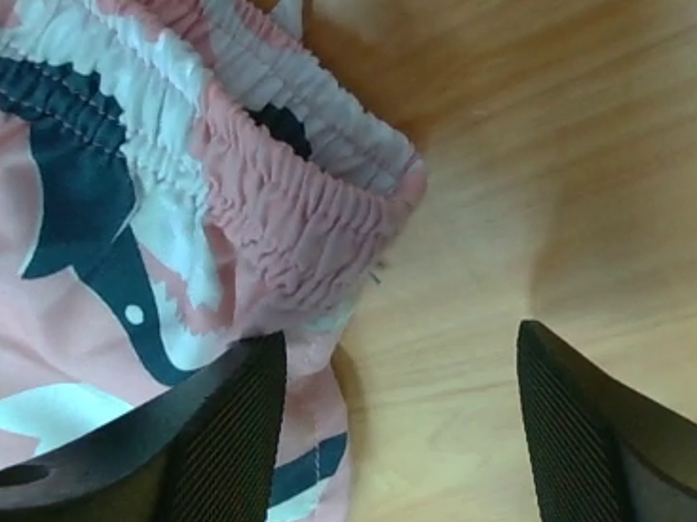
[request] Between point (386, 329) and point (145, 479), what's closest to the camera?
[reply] Point (145, 479)
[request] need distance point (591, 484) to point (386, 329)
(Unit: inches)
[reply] Approx. 3.0 inches
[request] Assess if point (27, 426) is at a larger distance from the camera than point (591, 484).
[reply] Yep
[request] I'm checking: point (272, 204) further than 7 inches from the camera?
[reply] Nope
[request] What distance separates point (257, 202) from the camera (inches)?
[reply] Approx. 5.2 inches
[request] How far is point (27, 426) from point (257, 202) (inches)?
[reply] Approx. 3.3 inches
